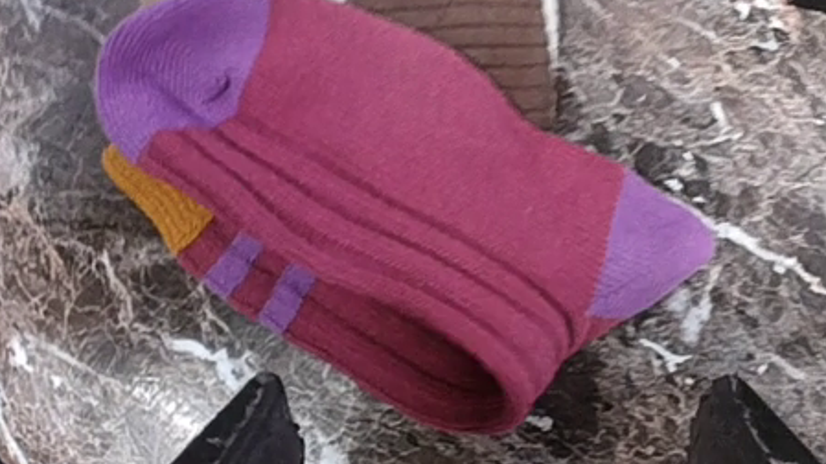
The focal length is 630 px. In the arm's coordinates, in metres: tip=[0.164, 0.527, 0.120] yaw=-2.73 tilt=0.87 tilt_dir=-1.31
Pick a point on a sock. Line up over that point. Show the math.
Sock: at (378, 166)
Going straight down, the gripper lands at: (437, 382)
Offset right in the picture ≈ -0.019 m
Offset up in the picture ≈ 0.055 m
Picture right, in the arm's axes = (cos(yaw), sin(yaw)) = (cos(-2.73), sin(-2.73)) = (-0.916, -0.400)
Picture up, in the arm's axes = (-sin(yaw), cos(yaw)) = (0.400, -0.916)
Move = offset right · picture right + offset up · picture up = -0.019 · (-0.916, -0.400) + 0.055 · (0.400, -0.916) = (0.039, -0.043) m
Target = tip + move = (0.164, 0.527) + (0.039, -0.043) = (0.203, 0.484) m
Length of the move = √(0.039² + (-0.043)²) = 0.058 m
Lined up to begin with (within 0.02 m)? 0.058 ≥ 0.02, so no
